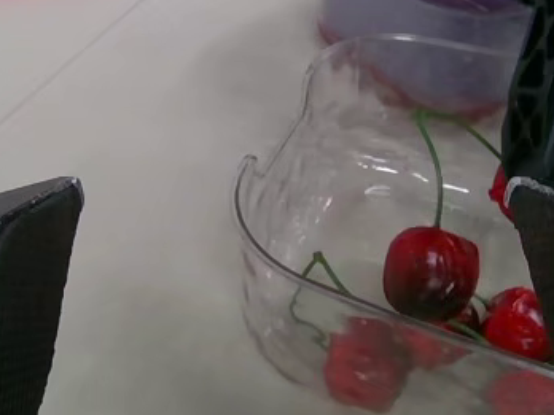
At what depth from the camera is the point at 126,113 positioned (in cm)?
35.3

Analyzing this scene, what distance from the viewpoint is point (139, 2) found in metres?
0.454

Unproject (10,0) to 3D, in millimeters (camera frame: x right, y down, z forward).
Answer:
(-205, -158, 457)

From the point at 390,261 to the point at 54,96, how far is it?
0.227 meters

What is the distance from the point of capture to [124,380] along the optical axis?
0.235 metres

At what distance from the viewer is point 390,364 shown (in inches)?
8.68

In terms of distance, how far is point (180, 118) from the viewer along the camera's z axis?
350 millimetres

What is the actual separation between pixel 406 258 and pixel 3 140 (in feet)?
0.735

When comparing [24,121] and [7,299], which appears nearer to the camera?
[7,299]

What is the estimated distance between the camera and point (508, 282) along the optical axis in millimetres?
277

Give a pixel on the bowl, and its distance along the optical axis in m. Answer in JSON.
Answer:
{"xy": [287, 199], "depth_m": 0.305}

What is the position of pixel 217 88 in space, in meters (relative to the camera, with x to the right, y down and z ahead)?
(-0.036, -0.071, 0.372)

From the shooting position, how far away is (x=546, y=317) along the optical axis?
9.3 centimetres

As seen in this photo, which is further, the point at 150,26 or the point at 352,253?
the point at 150,26

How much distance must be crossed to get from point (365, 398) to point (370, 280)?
0.058m

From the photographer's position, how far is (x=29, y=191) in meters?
0.086

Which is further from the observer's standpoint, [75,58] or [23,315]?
[75,58]

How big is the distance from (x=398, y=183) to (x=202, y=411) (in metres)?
0.151
